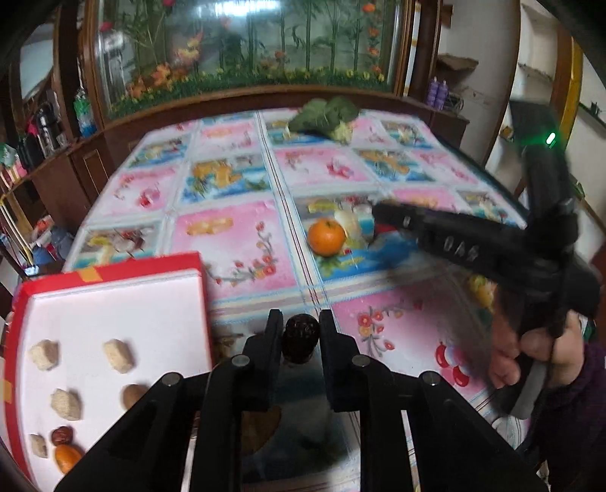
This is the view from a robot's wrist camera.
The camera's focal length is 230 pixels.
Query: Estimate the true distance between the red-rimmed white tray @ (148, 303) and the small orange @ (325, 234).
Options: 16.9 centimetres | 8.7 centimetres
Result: 16.9 centimetres
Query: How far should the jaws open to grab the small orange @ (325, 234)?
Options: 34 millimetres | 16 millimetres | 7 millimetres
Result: 34 millimetres
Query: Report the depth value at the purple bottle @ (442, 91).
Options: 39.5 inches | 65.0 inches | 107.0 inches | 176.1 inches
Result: 39.5 inches
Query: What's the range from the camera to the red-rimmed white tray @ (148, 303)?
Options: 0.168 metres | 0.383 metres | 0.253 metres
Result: 0.168 metres
